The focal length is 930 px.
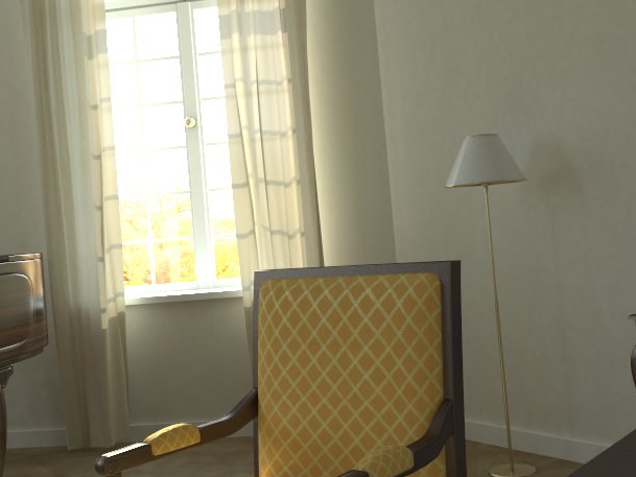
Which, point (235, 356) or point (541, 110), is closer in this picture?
point (541, 110)

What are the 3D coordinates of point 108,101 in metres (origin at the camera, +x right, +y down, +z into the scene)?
(-1.24, -0.81, 5.48)

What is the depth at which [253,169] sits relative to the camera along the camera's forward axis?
5406 mm

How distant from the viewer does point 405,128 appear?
5.20 metres

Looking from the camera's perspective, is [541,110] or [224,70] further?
[224,70]

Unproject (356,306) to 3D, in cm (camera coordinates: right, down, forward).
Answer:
(10, 17, 235)

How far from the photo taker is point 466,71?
475 cm

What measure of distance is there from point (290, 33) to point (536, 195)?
1.76 metres

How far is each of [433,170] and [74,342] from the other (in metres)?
2.37

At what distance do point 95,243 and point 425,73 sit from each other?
214 cm

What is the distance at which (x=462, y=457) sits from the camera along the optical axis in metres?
2.21

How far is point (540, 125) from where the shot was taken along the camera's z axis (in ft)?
14.3

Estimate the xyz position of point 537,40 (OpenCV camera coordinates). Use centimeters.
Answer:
(105, -95, 434)

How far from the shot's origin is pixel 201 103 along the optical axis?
5.88 meters

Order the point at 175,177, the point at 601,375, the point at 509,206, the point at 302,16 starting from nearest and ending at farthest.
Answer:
the point at 601,375, the point at 509,206, the point at 302,16, the point at 175,177

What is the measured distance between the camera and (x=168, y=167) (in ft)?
19.5

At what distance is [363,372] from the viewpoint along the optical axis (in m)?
2.33

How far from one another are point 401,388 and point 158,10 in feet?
14.0

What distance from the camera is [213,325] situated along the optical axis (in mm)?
5583

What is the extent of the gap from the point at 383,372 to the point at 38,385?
403 centimetres

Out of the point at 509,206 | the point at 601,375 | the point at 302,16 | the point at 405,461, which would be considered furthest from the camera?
the point at 302,16

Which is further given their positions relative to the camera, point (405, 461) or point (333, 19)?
point (333, 19)

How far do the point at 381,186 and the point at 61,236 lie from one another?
193 centimetres
